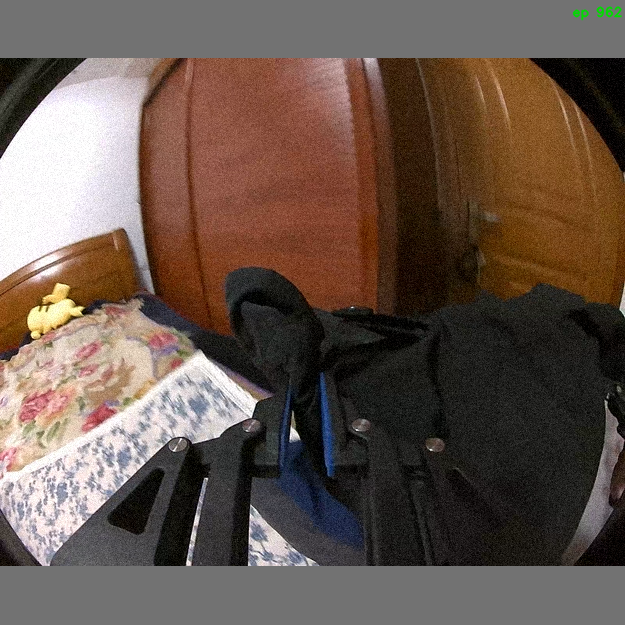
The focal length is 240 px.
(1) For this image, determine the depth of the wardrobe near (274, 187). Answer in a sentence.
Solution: Along the camera's viewing axis, the wardrobe near (274, 187) is 0.487 meters out.
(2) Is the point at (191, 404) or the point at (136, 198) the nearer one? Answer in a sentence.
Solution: Measured from the camera, the closer of the point at (191, 404) and the point at (136, 198) is the point at (191, 404).
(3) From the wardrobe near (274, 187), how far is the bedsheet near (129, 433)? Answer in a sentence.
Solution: The Euclidean distance from the wardrobe near (274, 187) to the bedsheet near (129, 433) measures 0.648 meters.
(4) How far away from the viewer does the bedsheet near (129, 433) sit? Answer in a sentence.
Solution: The photo places the bedsheet near (129, 433) at a depth of 0.388 meters.
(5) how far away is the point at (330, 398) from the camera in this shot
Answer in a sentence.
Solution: From where the picture was taken, the point at (330, 398) is about 0.099 meters away.
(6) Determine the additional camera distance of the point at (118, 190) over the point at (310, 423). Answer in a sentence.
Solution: The depth gap between the point at (310, 423) and the farther point at (118, 190) is 1.002 meters.
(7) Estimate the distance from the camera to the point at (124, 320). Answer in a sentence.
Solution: The camera sees the point at (124, 320) at a depth of 0.953 meters.
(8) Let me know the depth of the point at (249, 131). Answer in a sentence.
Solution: The camera is separated from the point at (249, 131) by 0.458 meters.
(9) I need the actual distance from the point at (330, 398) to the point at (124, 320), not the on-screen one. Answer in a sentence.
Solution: distance from the point at (330, 398) to the point at (124, 320) is roughly 1.250 meters
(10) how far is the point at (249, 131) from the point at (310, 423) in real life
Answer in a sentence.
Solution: In the real scene, the point at (310, 423) and the point at (249, 131) are separated by 0.648 meters, point to point.
